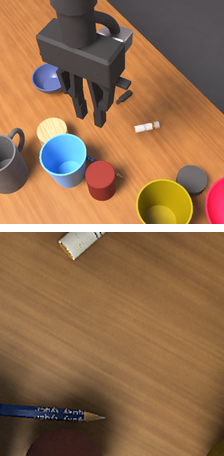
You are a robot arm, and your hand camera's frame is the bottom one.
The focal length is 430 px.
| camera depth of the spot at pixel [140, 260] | 272 mm |
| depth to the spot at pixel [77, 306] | 267 mm |
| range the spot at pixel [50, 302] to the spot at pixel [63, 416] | 72 mm |
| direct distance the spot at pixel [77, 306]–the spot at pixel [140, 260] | 48 mm |
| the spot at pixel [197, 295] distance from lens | 279 mm |
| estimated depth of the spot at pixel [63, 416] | 263 mm |
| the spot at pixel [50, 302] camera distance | 264 mm |
